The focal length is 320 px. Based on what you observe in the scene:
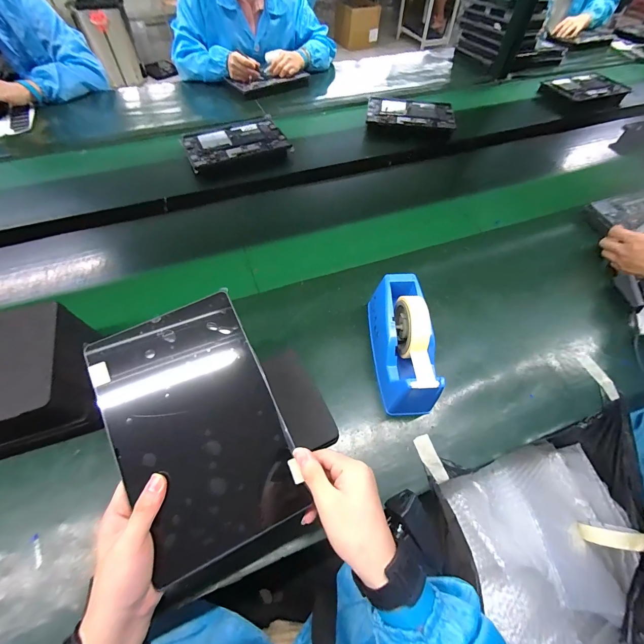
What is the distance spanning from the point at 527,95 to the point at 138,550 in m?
1.594

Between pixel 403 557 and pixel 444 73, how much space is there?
152.9 cm

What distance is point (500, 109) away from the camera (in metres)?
1.194

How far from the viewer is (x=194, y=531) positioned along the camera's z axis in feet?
1.005

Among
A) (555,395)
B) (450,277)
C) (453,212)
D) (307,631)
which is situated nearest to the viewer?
(307,631)

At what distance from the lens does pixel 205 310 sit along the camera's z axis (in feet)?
1.218

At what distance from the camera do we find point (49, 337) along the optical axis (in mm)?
394

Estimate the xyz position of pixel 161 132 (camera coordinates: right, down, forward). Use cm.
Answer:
(-47.4, -56.0, 93.7)

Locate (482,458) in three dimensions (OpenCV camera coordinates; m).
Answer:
(0.228, 0.194, 0.451)

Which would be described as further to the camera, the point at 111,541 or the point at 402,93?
the point at 402,93

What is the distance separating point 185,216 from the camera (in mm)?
727

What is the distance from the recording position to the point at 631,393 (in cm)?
51.1

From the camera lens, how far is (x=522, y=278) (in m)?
0.629

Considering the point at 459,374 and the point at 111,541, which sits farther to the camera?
the point at 459,374

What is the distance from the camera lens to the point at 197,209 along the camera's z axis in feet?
2.402

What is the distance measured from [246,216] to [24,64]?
36.16 inches

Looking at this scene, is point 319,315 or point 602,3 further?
point 602,3

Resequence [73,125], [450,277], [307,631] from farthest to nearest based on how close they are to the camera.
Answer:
[73,125]
[450,277]
[307,631]

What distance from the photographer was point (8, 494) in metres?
0.406

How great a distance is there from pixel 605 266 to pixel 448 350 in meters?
0.416

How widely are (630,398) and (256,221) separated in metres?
0.821

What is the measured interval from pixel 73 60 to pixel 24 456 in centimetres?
118.0

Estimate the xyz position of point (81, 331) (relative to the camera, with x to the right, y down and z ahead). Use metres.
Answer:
(-0.328, 0.013, 0.433)
